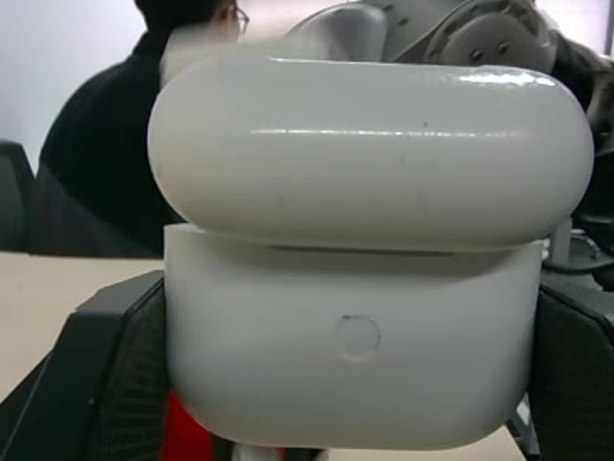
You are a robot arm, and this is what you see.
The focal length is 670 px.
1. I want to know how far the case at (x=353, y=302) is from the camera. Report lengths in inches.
Estimated at 3.3 in.
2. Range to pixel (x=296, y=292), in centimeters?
Roughly 8.5 cm.
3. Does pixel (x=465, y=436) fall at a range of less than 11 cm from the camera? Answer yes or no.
Yes
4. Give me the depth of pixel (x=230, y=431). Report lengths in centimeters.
Its depth is about 8.8 cm.
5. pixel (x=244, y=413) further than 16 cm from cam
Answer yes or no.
No
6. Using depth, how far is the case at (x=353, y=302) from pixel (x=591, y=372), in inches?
Estimated: 1.1 in.
